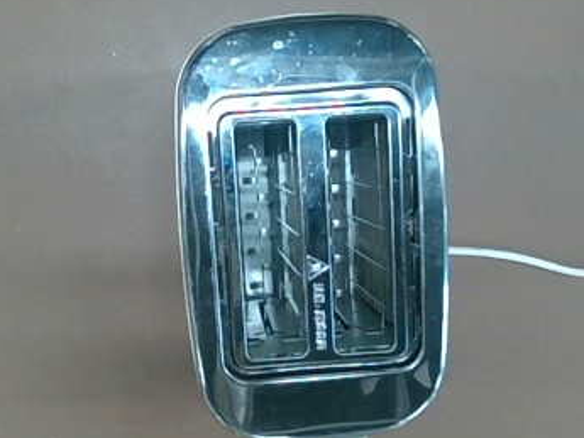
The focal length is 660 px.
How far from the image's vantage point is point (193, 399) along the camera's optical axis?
56.9 cm

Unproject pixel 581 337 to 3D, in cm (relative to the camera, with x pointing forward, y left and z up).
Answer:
(60.8, -25.4, -10.5)

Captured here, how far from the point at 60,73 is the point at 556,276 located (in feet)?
1.514

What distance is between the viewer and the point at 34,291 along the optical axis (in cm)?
54.2

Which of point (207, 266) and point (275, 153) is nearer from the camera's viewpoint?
point (207, 266)

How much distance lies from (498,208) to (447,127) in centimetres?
8.3

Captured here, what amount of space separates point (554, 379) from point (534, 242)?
0.126m

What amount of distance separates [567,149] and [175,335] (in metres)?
0.374

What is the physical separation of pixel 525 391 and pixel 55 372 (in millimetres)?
418

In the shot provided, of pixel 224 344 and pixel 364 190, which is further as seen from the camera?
pixel 364 190

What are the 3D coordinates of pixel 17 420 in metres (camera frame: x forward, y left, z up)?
(0.549, 0.242, -0.178)

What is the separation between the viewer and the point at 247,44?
0.373 m

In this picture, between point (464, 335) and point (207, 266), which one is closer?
point (207, 266)

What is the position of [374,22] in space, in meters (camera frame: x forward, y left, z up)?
(0.382, -0.046, 0.111)

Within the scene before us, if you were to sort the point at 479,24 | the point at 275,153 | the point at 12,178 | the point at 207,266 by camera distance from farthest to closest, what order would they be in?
1. the point at 479,24
2. the point at 12,178
3. the point at 275,153
4. the point at 207,266

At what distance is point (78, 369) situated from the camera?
553mm

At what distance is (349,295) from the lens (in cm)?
47.2

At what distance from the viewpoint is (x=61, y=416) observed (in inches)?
21.82

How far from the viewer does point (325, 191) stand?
38.2 centimetres

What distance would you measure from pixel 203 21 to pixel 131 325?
0.872 ft

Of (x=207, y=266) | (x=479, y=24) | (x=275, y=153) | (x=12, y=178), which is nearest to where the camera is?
(x=207, y=266)

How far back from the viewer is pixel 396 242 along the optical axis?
40.3cm

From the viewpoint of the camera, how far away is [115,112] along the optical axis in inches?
21.22
